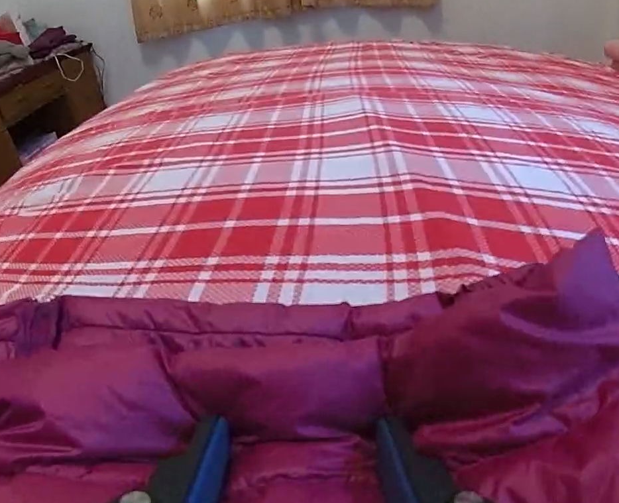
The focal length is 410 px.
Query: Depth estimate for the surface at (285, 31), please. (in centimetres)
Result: 184.1 centimetres
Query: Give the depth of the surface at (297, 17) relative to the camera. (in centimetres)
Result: 179.8 centimetres
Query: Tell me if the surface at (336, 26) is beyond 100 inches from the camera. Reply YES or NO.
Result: NO
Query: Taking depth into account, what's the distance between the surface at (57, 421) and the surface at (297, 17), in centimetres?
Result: 208.7 centimetres
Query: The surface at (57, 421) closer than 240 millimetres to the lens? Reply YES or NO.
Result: YES
